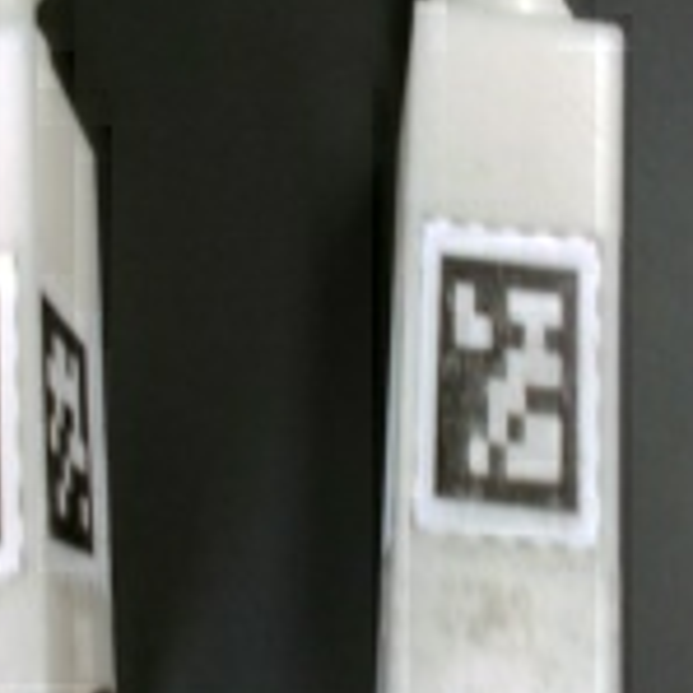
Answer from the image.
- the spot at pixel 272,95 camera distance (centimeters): 13.6
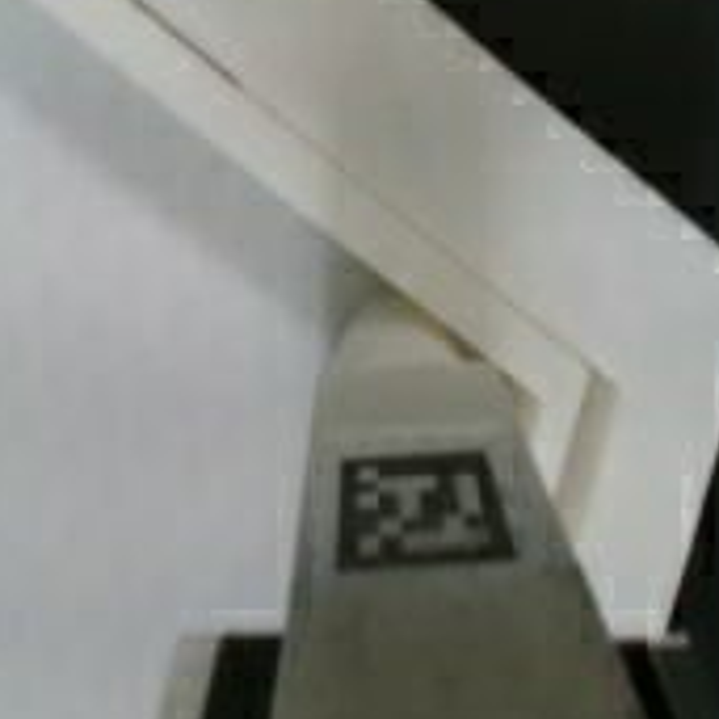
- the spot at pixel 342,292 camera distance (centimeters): 14.4
